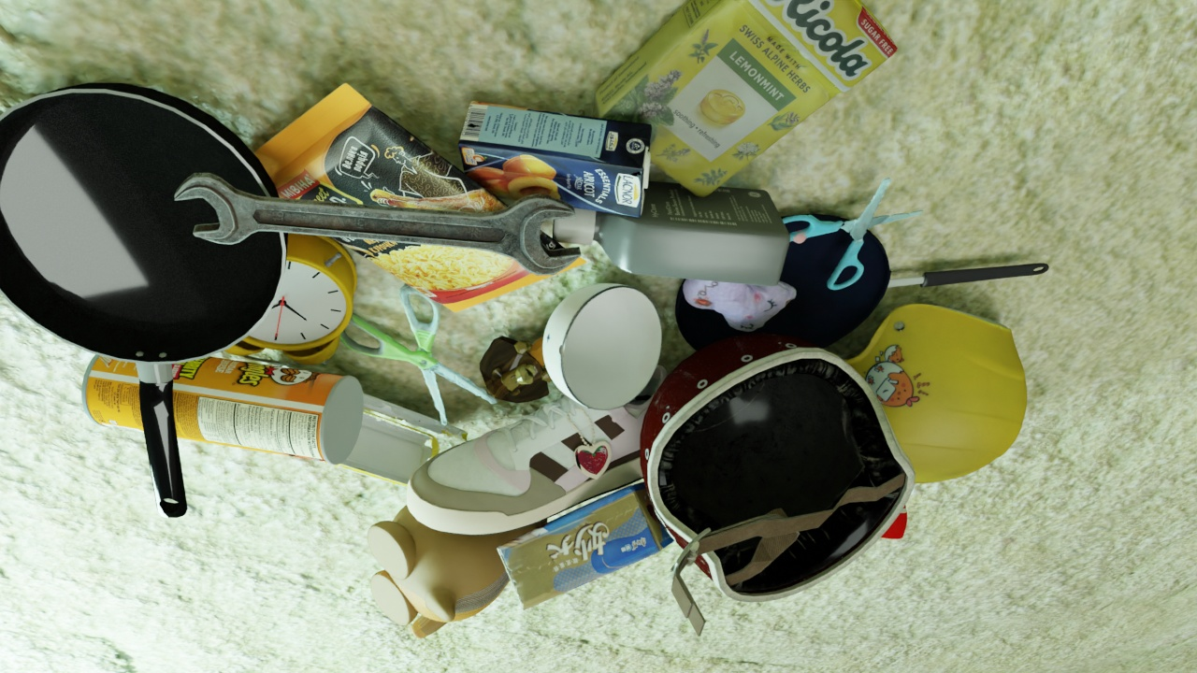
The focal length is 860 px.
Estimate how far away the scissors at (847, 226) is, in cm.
73.1
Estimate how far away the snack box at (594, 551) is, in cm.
90.9
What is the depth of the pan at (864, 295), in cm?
80.4
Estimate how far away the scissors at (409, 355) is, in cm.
79.8
